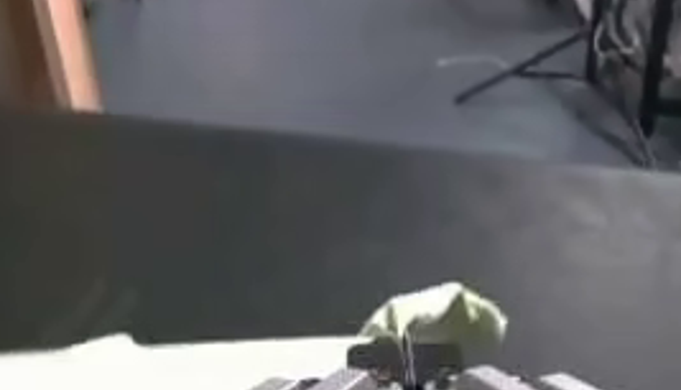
Input: At what distance from the camera does point x=564, y=3 appear (meters)?
Output: It's about 3.13 m away.
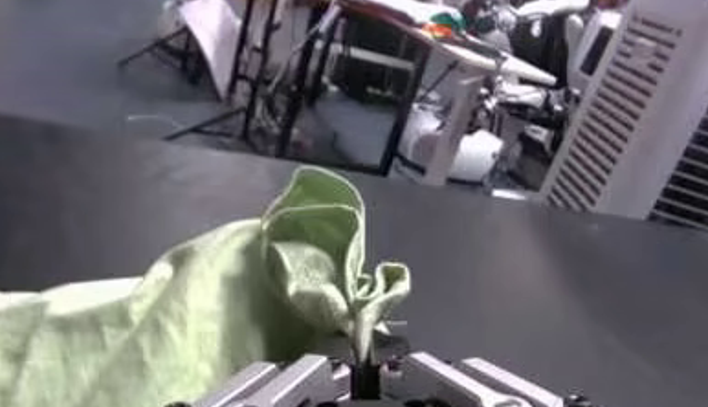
Input: At what distance from the camera does point x=213, y=222 appear (meters)?
Output: It's about 0.48 m away.
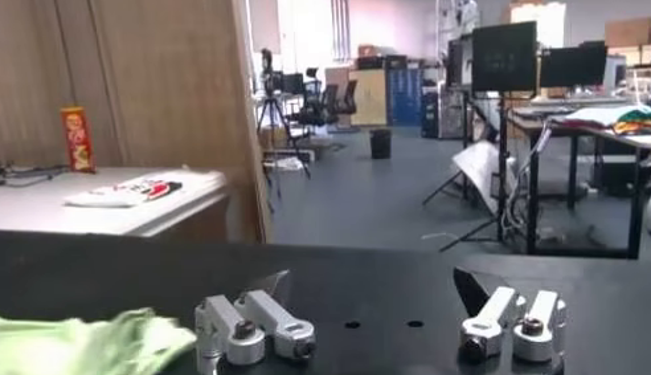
Input: At what distance from the camera does point x=271, y=204 appear (meters)?
Output: It's about 3.86 m away.
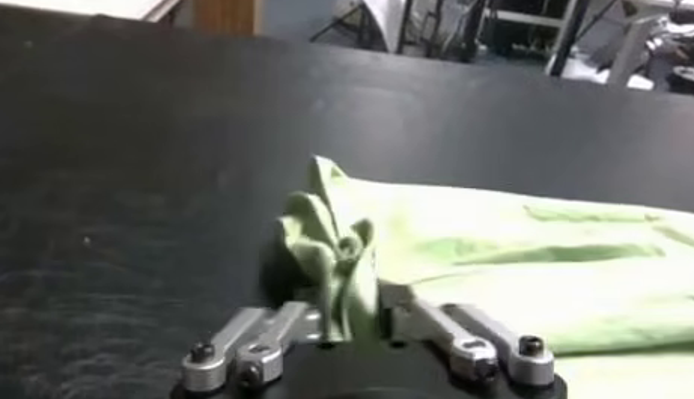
Input: At what distance from the camera does point x=91, y=345 appear (meters)?
Output: It's about 0.19 m away.
